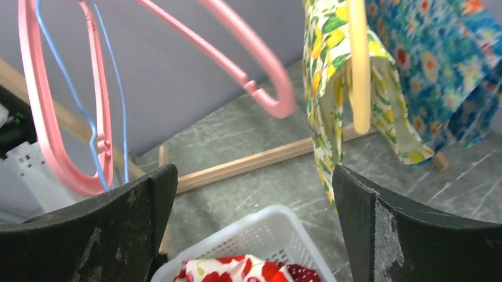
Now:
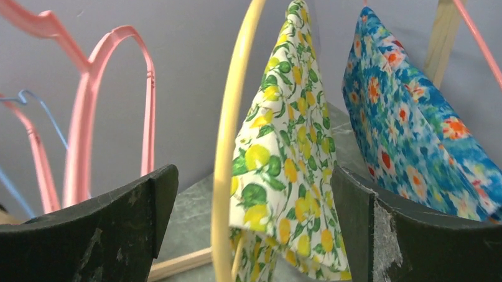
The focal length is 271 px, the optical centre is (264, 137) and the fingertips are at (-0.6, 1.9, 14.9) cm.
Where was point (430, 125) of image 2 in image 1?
[451, 6]
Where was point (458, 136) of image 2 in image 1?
[475, 10]
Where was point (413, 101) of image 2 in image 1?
out of view
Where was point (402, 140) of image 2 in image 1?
[421, 29]
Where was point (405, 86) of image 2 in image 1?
out of view
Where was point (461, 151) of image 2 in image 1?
[476, 22]
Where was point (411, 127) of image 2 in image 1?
[432, 14]
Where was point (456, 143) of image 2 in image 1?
[472, 16]
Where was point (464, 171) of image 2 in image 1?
[476, 38]
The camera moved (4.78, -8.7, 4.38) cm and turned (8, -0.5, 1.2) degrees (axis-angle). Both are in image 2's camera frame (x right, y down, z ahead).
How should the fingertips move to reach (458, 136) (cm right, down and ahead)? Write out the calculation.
Match in image 1: (475, 10)
Lens distortion: small
With the camera's turn undone = (475, 10) rotated by (-8, 0.5, -1.2) degrees = (465, 49)
Parallax in y = 49 - 136 = -87 px
Pixels from centre = 49 - 137 = -88 px
Depth = (focal length · move down - pixels from centre · move ahead) / parallax = (271 · (-8.7) - (-88) · 4.38) / (-87) = (-2357.7 - (-385.44)) / (-87) = -1972.26 / (-87) = 22.7 cm
Right of the camera ≈ 16.4 cm
Down from the camera ≈ -0.1 cm
Offset = (right, down, depth) - fingertips = (16.4, -0.1, 22.7) - (-0.6, 1.9, 14.9) = (17.0, -2.0, 7.8) cm
Between the fingers? no
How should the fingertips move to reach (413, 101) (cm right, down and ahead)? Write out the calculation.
Match in image 1: out of view, so can't triangulate
Depth by eye ≈ 28.9 cm
Right of the camera ≈ 16.1 cm
Down from the camera ≈ -3.9 cm
Offset = (right, down, depth) - fingertips = (16.1, -3.9, 28.9) - (-0.6, 1.9, 14.9) = (16.7, -5.8, 14.0) cm
Between the fingers? no
